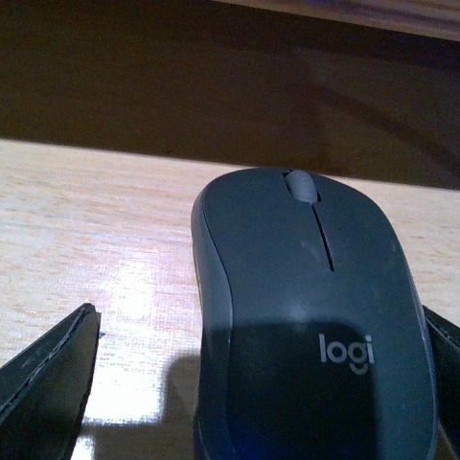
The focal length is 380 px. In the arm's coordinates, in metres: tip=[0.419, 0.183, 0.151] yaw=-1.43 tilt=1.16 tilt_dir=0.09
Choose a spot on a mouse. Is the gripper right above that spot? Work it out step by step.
Mouse: at (318, 366)
Where the gripper would land: (247, 320)
Error right in the image ≈ 0.010 m
Error up in the image ≈ -0.018 m
Image right, in the arm's axes = (cos(yaw), sin(yaw)) = (cos(-1.43), sin(-1.43)) = (0.140, -0.990)
Image up, in the arm's axes = (-sin(yaw), cos(yaw)) = (0.990, 0.140)
Move = error right · image right + error up · image up = 0.010 · (0.140, -0.990) + (-0.018) · (0.990, 0.140) = (-0.016, -0.012) m
Goal = tip + move = (0.419, 0.183) + (-0.016, -0.012) = (0.403, 0.171) m
Distance to move = √((-0.016)² + (-0.012)²) = 0.02000 m
Lined up (within 0.02 m)? 0.02000 ≥ 0.02, so no
